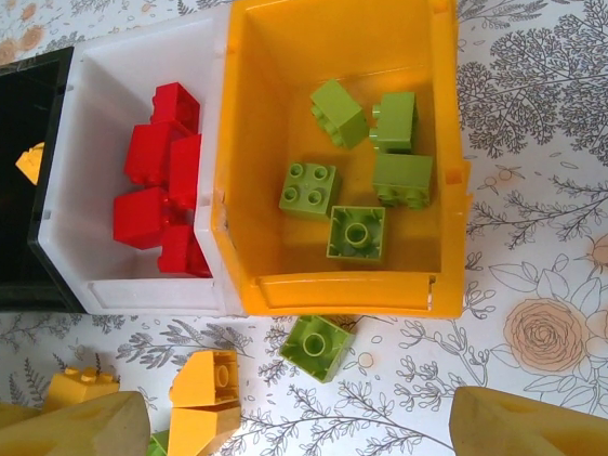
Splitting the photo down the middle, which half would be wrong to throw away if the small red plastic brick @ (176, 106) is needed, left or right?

Left.

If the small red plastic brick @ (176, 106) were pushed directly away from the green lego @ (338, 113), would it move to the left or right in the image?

Left.

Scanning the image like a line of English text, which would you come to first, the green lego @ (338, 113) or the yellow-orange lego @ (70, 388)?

The yellow-orange lego.

